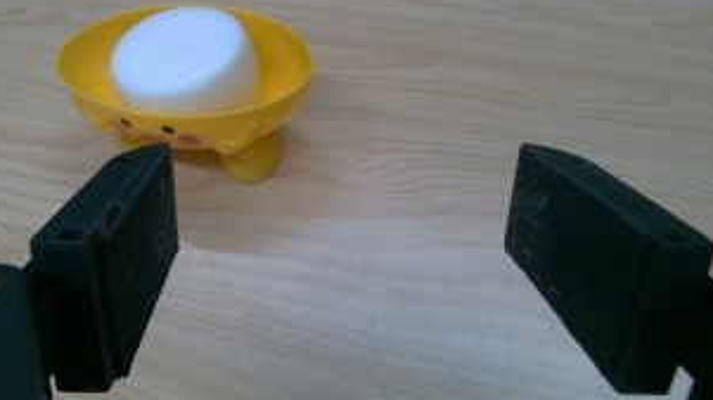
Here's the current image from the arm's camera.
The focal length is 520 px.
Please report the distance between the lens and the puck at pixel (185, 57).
About 8.8 inches.
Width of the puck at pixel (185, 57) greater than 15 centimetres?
Nope.
